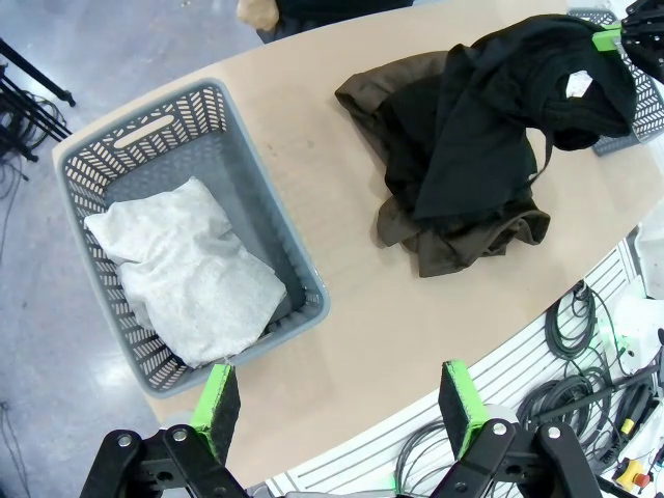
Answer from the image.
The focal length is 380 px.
What's the camera's distance to the floor at (42, 312)?
Roughly 1.197 metres.

How far do you reckon the floor at (42, 312) is from the surface at (28, 111)?
I get 0.805 metres.

What depth would a depth sensor at the camera report for the surface at (28, 111)?
It's 0.856 metres away.

Seen from the camera, which is farther off, the surface at (481, 89) or the surface at (537, 349)?
The surface at (537, 349), it's more distant.

How far into the scene is the surface at (278, 282), counting from the camera?
0.458 metres, roughly.

How far is the surface at (39, 165) away from the surface at (537, 349)?
Looks like 1.872 metres.

